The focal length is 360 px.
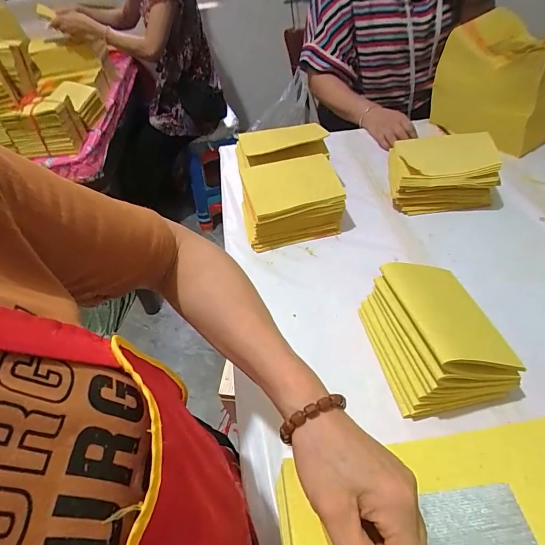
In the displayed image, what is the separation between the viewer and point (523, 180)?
0.73 meters

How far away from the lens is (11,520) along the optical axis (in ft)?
0.42

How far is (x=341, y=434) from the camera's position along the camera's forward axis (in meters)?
0.23

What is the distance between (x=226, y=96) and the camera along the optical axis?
6.567 ft

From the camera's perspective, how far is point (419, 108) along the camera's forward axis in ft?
3.46

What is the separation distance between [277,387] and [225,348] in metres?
0.06

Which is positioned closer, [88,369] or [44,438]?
[44,438]

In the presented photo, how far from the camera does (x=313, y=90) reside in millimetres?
1074

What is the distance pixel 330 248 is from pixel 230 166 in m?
0.42

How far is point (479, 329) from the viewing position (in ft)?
1.33

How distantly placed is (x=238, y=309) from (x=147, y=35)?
1.60 metres

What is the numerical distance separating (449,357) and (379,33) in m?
0.90

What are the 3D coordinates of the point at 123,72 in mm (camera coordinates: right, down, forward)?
(-727, -974, 1775)

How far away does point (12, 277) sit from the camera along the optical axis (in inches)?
7.52

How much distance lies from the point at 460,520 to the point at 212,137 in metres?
1.74

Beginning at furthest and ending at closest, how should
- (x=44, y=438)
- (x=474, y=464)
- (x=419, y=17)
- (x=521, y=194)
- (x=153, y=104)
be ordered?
(x=153, y=104) → (x=419, y=17) → (x=521, y=194) → (x=474, y=464) → (x=44, y=438)

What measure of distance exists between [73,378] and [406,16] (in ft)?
3.67

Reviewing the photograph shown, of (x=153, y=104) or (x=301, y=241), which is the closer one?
(x=301, y=241)

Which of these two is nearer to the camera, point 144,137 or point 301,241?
point 301,241

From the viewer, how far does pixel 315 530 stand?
25.2 centimetres

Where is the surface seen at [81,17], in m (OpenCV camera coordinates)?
(-0.716, -0.955, 1.365)

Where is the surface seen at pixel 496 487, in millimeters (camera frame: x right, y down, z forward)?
(163, 157, 265)

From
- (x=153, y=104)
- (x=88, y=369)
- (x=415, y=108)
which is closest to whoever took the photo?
(x=88, y=369)
